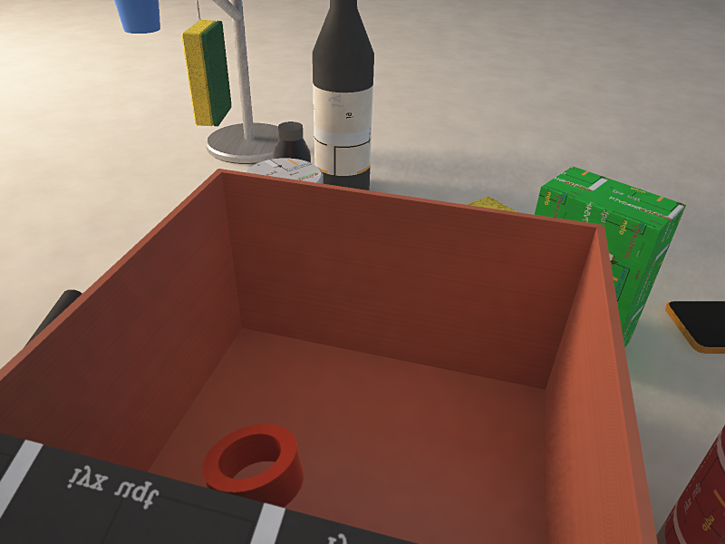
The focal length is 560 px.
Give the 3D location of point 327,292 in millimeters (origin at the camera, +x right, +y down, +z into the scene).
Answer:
(-31, 18, 498)

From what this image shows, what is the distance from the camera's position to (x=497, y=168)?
0.867 metres

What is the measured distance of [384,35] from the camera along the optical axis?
4.959 feet

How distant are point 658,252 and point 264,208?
1.068 ft

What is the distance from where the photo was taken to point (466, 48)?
4.687 feet

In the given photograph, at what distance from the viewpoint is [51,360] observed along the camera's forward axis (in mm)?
301

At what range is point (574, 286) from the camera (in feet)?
1.417

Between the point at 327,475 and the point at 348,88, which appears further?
the point at 348,88

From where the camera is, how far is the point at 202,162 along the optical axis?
0.856m

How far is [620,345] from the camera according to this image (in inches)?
11.86

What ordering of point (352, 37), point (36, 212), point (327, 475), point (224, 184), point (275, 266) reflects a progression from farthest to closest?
point (36, 212) → point (352, 37) → point (275, 266) → point (224, 184) → point (327, 475)

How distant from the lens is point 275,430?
30.1 cm

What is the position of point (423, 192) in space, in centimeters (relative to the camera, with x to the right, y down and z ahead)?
(8.6, -11.2, 79.7)

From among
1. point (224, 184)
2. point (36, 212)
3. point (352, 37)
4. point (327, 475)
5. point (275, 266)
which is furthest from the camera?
point (36, 212)

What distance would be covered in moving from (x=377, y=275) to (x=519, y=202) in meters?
0.382

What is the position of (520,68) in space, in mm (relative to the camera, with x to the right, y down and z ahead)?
(364, -468, 1300)

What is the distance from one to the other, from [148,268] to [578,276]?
1.016 feet

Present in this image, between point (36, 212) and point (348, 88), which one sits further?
point (36, 212)

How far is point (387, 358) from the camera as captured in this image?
1.719 ft

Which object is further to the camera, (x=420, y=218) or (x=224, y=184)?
(x=224, y=184)

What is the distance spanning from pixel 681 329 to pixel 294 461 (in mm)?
457

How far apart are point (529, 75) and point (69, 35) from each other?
1.137 meters

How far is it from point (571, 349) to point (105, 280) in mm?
320
